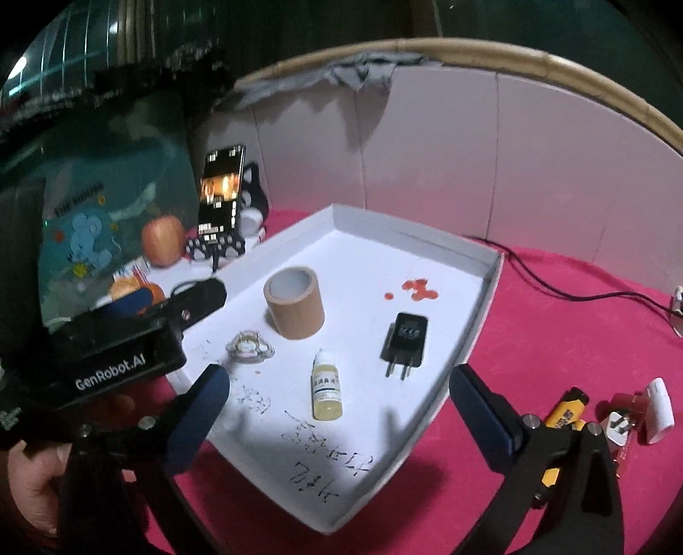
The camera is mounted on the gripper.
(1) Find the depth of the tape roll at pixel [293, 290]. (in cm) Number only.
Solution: 23.3
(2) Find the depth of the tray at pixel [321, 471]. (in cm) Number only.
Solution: 14.6
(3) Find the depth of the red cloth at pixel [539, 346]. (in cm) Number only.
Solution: 19.5
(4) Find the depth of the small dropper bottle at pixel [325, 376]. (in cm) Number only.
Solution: 18.5
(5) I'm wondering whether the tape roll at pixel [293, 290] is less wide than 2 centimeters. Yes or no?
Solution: no
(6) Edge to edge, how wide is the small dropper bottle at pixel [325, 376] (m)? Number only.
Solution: 0.020
